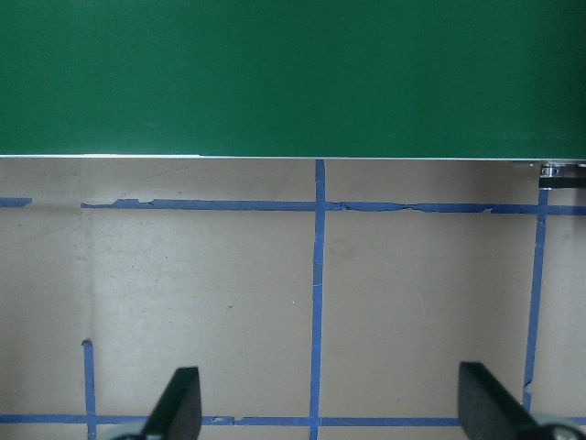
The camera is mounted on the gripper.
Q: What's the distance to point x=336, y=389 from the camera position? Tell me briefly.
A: The distance from the camera to point x=336, y=389 is 469mm.
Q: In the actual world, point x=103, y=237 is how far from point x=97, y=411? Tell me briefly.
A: The estimated distance from point x=97, y=411 to point x=103, y=237 is 194mm.
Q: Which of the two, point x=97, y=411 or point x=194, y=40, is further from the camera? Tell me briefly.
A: Of point x=97, y=411 and point x=194, y=40, the more distant from the viewpoint is point x=97, y=411.
